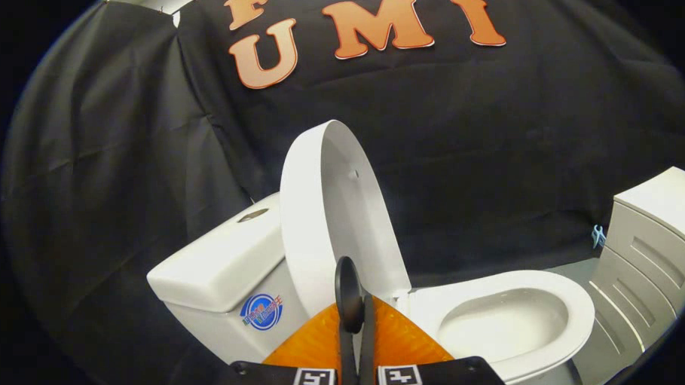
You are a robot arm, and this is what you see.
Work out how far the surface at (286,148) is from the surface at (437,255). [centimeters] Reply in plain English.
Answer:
Between the surface at (286,148) and the surface at (437,255), the distance is 90.1 centimeters.
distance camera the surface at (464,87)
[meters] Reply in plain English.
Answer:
The camera sees the surface at (464,87) at a depth of 0.800 meters.
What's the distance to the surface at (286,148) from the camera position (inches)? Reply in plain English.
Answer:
In this image, the depth of the surface at (286,148) is roughly 40.5 inches.
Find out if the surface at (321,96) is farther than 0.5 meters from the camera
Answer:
yes
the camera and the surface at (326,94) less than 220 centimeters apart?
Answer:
yes
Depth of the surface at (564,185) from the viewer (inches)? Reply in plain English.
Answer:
Measured from the camera, the surface at (564,185) is 32.4 inches away.
